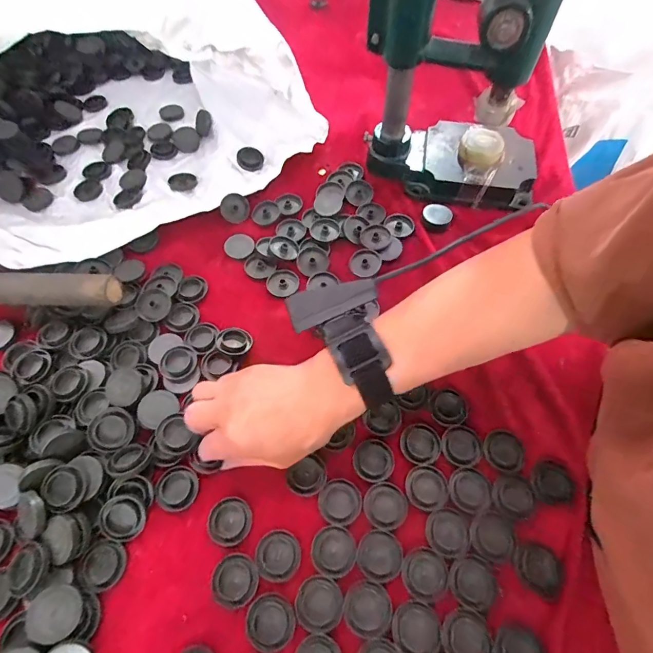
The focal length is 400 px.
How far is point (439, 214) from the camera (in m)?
0.45
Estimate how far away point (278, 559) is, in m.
0.29
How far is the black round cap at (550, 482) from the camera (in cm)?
31.3
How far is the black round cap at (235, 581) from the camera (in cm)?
28.3
